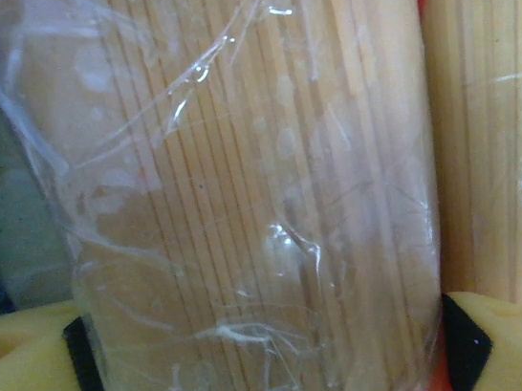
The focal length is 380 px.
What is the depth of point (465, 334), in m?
0.072
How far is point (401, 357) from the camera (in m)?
0.073
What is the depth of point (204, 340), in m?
0.063
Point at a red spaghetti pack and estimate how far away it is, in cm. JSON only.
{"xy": [256, 180], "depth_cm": 5.8}
